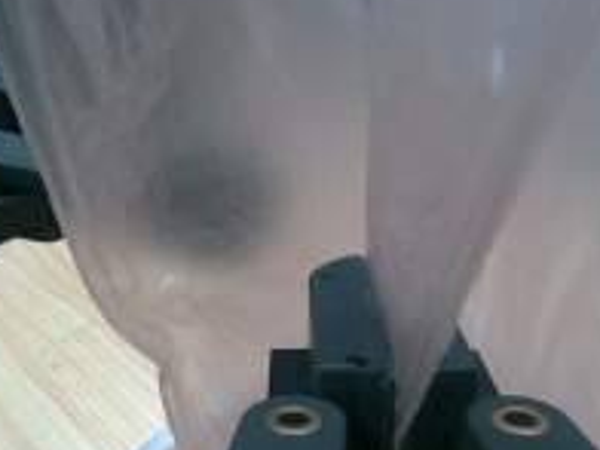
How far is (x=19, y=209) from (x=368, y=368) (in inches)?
3.67

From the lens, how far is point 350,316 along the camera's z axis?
0.089m

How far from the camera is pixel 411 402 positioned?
0.252 feet

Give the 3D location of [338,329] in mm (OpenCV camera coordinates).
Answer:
(5, 14, 86)

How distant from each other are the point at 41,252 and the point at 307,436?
507 mm

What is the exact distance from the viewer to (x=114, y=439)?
1.195 ft

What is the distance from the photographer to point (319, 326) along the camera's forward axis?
0.087 metres

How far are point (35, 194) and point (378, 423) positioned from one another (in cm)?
9.5

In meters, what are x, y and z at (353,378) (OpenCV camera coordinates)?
(0.006, 0.018, 0.077)

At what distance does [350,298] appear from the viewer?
95 millimetres

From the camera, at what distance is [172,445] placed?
16.6cm

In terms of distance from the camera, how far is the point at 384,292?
3.82 inches

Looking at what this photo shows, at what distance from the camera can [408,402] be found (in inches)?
3.04

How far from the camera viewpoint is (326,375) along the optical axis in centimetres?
7.8

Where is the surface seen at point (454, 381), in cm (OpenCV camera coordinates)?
(1.8, 1.8, 7.6)
